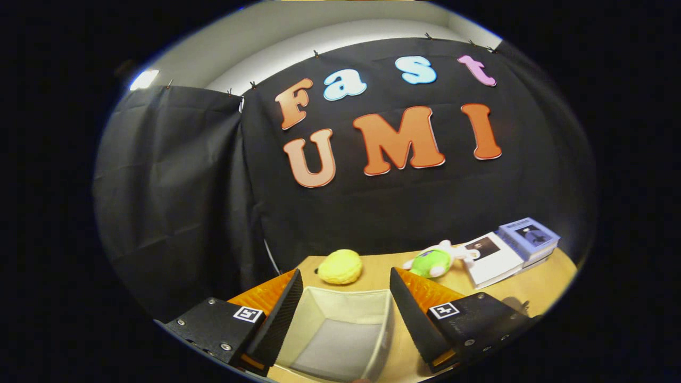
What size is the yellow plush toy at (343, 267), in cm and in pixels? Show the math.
Physical size ≈ 14.6 cm
Opposite edges: (318, 267), (362, 267)
Size in pixels = 362 - 318 = 44 px
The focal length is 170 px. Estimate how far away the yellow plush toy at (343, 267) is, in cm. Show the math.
Depth = focal length × physical size / size in pixels = 170 × 14.6 / 44 = 56.4 cm
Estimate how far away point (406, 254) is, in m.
0.655
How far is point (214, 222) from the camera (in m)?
0.705
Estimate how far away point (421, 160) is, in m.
0.668
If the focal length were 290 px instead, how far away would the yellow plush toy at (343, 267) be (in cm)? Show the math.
Depth = focal length × physical size / size in pixels = 290 × 14.6 / 44 = 96.2 cm
